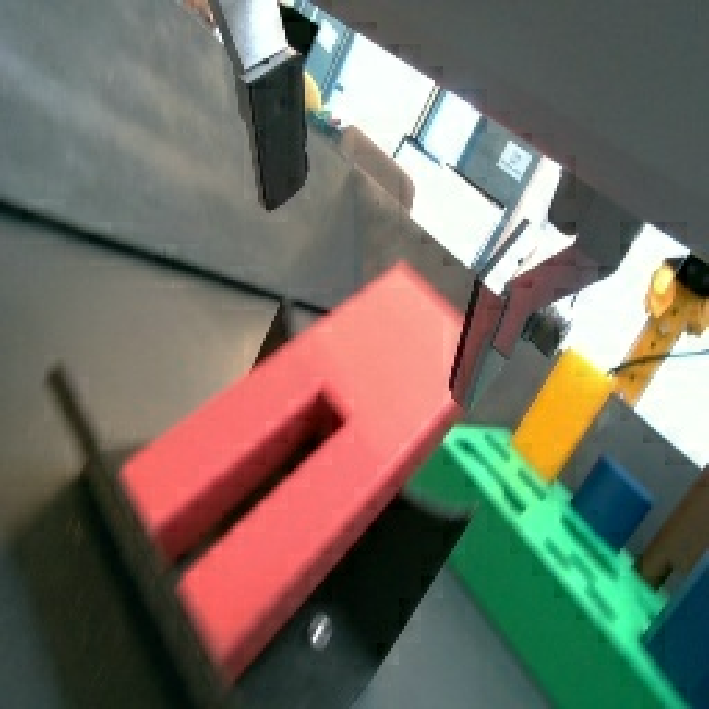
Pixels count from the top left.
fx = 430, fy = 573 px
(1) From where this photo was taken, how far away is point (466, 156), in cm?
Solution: about 440 centimetres
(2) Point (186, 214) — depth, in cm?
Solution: about 39 centimetres
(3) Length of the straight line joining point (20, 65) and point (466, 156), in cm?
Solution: about 457 centimetres
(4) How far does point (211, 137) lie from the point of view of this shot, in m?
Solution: about 0.43 metres
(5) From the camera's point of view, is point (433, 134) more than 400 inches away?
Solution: no
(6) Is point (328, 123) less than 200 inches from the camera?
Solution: yes
